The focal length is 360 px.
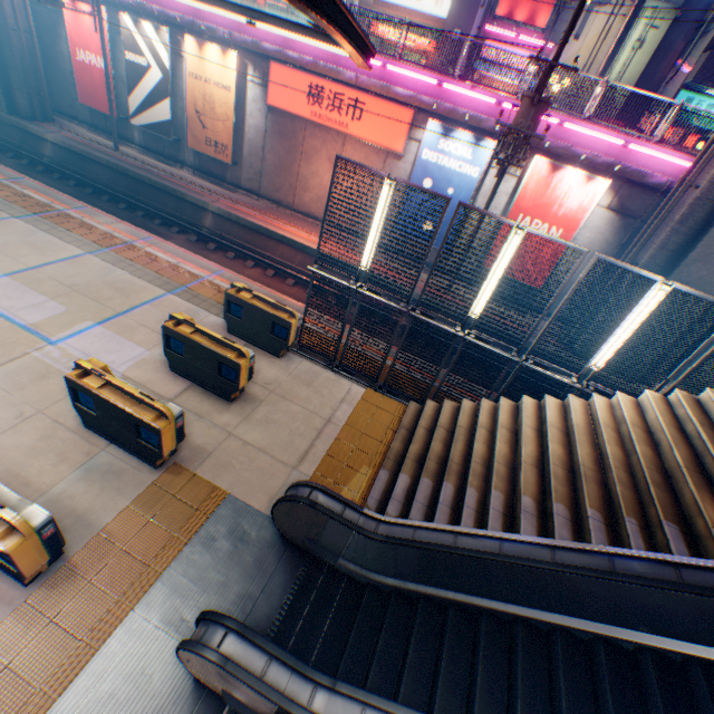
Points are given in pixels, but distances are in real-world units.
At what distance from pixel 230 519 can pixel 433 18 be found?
92.7 ft

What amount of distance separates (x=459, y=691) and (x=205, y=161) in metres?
22.2

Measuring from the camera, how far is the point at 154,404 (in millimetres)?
5621

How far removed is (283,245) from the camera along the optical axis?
640 inches

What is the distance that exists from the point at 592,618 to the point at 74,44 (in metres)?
28.1

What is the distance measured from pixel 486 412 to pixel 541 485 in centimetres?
219

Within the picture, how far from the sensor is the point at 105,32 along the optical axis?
16.0 metres

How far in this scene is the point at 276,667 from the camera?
376 cm

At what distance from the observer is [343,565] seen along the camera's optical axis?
552 centimetres

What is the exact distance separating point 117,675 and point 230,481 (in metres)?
2.75

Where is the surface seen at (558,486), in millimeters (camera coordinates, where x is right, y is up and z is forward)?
(3190, -2059, 5656)

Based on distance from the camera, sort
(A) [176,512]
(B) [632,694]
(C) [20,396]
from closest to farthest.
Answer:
(B) [632,694] → (A) [176,512] → (C) [20,396]

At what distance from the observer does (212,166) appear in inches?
737

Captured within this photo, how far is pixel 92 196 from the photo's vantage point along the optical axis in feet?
54.9

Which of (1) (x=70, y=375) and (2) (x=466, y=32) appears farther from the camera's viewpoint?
(2) (x=466, y=32)

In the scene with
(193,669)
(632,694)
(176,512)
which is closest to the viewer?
(632,694)

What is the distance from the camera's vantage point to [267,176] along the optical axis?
17844 millimetres

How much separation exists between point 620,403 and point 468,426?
111 inches

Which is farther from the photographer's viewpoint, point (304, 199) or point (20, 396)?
point (304, 199)

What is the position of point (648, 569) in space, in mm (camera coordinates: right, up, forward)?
(3028, -2206, 3705)

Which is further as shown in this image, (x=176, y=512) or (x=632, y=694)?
(x=176, y=512)

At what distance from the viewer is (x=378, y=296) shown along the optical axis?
26.7ft

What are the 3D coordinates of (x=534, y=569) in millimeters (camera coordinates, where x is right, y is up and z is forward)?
(2017, -2409, 4047)
